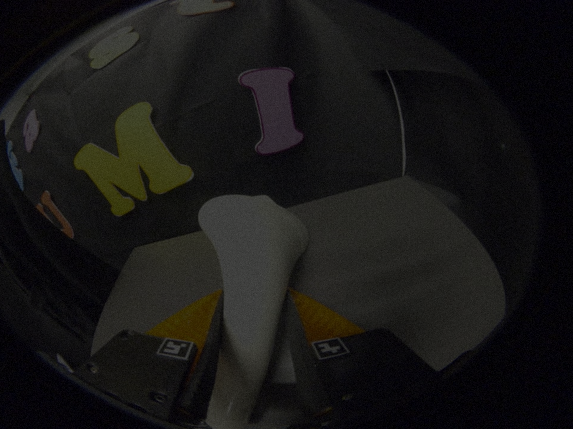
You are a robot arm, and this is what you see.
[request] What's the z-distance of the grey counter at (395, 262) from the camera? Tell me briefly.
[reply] 15.0 cm, roughly.
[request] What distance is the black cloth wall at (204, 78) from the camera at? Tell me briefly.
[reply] The depth is 33.1 cm.
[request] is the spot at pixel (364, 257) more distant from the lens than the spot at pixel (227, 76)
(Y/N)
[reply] N
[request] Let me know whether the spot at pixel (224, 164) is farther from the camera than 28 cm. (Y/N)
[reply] Y
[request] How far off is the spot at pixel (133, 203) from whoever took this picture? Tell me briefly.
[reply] Its depth is about 48.0 cm.
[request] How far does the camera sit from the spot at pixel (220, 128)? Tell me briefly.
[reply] Depth: 44.1 cm.
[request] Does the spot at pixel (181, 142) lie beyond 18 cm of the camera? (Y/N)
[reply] Y
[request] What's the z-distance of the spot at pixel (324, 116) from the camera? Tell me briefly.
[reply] 48.2 cm or so.
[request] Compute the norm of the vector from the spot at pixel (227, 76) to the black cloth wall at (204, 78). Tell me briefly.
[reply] Best guess: 5.9 cm.
